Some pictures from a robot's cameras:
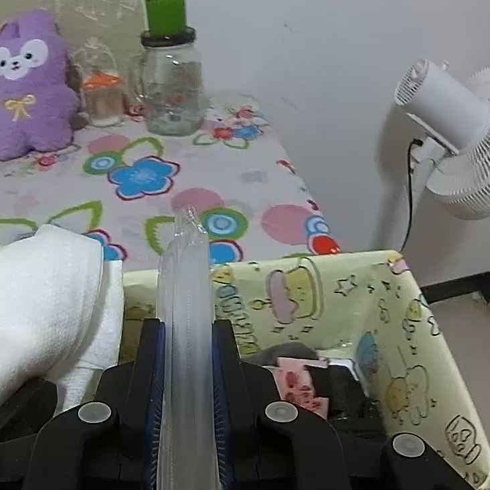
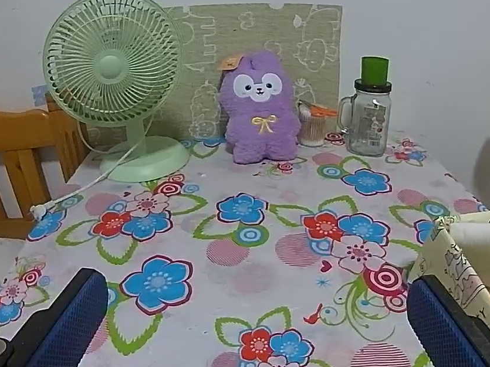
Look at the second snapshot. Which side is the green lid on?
Right.
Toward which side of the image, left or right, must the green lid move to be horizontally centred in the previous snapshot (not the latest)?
Right.
